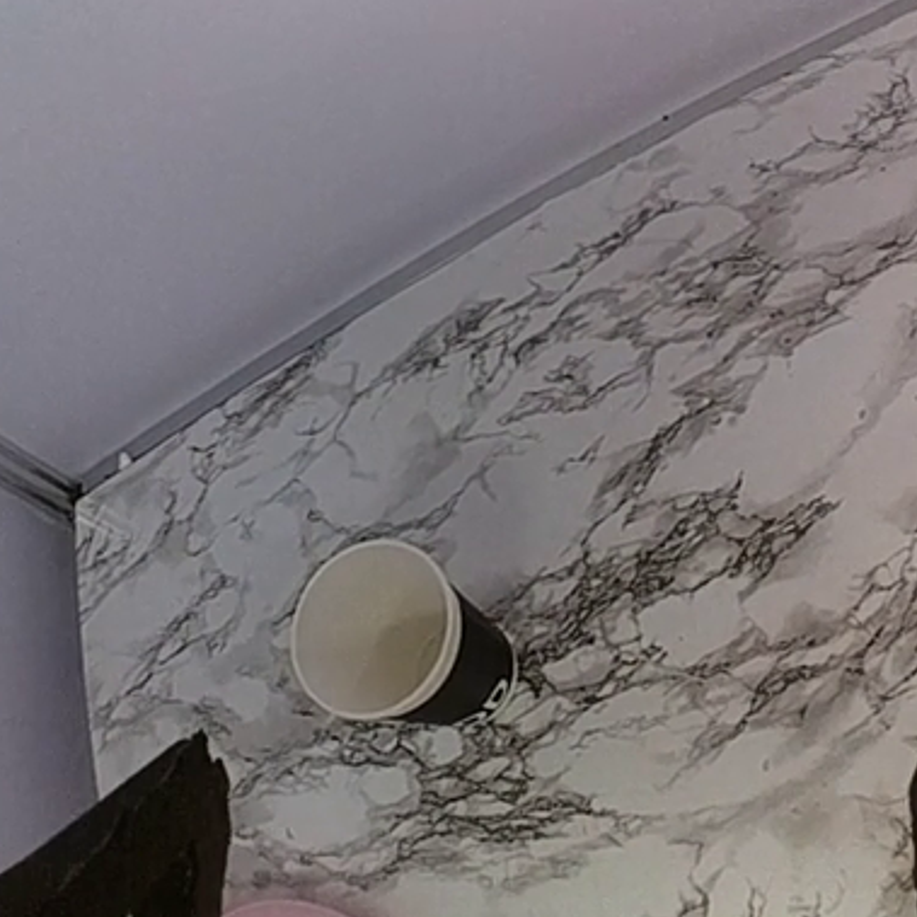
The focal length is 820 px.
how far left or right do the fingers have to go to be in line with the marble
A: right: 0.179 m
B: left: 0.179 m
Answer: A: right: 0.179 m
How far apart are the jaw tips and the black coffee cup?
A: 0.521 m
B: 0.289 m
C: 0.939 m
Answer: B: 0.289 m
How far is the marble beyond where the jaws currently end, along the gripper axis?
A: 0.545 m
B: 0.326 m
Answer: B: 0.326 m
